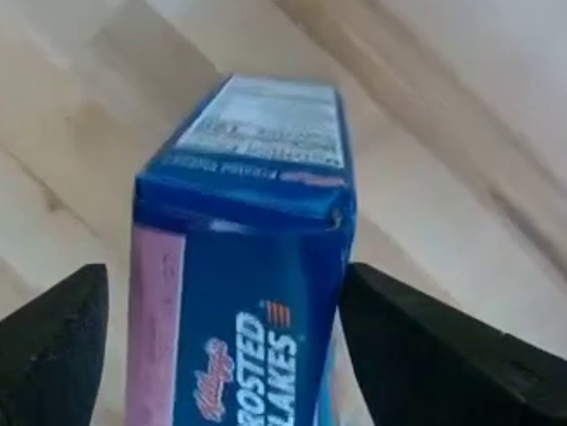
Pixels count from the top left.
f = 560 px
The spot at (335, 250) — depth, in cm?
9.6 centimeters.
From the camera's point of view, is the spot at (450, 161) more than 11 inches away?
No.
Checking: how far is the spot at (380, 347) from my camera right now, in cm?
9.5 centimeters.
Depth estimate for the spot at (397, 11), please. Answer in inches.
7.8 inches.
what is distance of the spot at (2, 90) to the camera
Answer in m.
0.210 meters.
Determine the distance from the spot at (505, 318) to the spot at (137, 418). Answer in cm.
17.8 centimeters.
